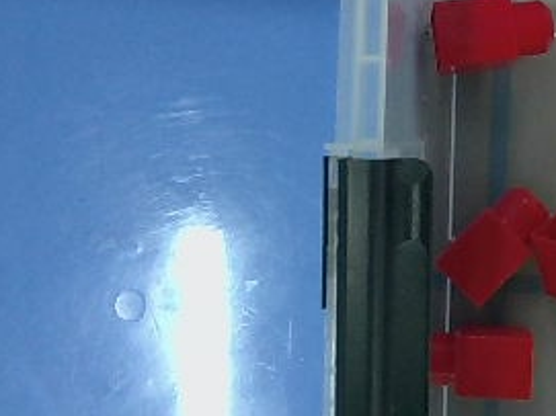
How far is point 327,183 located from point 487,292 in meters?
0.149

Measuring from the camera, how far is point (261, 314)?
1.640ft

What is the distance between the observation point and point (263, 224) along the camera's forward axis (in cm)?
49.8

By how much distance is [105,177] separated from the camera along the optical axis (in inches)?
19.99

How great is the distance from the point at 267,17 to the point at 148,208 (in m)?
0.115

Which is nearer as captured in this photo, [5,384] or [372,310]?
[372,310]

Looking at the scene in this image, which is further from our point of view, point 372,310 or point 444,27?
point 444,27

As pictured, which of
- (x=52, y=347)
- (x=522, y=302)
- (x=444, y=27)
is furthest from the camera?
(x=52, y=347)

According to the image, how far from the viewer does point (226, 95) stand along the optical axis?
0.498 m

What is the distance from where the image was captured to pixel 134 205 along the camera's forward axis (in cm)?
50.6

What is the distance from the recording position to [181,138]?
19.75 inches

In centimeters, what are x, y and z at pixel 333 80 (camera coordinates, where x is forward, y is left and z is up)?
(49.1, -2.8, 6.5)

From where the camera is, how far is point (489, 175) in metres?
0.478

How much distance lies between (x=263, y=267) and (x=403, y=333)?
0.190 m

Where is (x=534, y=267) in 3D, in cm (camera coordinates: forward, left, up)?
(47.5, -13.1, -3.0)

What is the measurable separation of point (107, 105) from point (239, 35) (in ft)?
0.249

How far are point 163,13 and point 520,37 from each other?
0.595 ft

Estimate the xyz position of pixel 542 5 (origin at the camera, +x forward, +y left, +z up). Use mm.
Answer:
(446, -126, 98)

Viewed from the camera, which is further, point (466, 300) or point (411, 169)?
point (466, 300)

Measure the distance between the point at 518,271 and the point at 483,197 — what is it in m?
0.042

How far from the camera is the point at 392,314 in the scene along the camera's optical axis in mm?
315

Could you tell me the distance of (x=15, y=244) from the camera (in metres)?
0.515

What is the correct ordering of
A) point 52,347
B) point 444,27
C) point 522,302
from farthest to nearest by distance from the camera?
point 52,347 → point 522,302 → point 444,27
